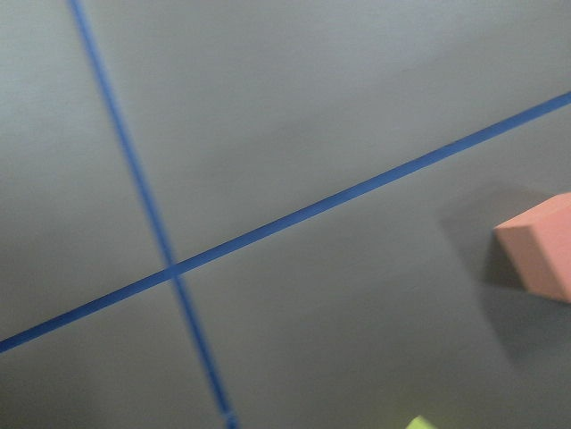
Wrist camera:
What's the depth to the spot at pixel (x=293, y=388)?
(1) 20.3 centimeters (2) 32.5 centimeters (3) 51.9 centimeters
(2)
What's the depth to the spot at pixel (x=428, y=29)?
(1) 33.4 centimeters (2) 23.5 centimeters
(1)
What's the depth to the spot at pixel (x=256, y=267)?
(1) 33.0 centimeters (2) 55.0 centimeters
(1)
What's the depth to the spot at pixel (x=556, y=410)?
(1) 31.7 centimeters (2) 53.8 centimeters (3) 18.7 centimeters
(1)
